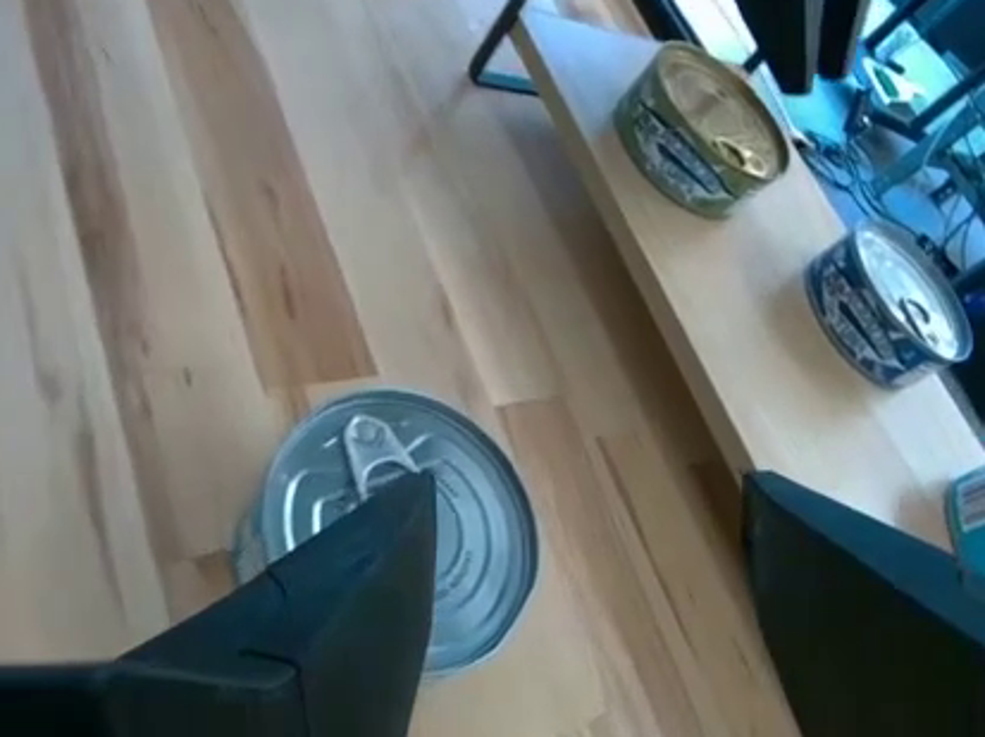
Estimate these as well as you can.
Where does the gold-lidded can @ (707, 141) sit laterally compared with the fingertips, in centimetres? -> My estimate is 7.1 centimetres to the right.
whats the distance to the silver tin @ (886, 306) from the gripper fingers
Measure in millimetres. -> Distance is 312 millimetres.
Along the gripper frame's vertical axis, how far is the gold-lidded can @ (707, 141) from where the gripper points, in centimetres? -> You'd move 2.9 centimetres up.
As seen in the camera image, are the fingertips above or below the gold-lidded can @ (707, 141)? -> In the camera image, the fingertips are below the gold-lidded can @ (707, 141).
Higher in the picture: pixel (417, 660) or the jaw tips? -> In the picture, the jaw tips appear higher than pixel (417, 660).
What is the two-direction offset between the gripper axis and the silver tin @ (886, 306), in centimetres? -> It's 16.1 centimetres to the right and 4.6 centimetres down in the gripper's frame.
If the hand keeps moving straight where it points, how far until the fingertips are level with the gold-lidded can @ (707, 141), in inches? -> I'd say 10.8 inches.
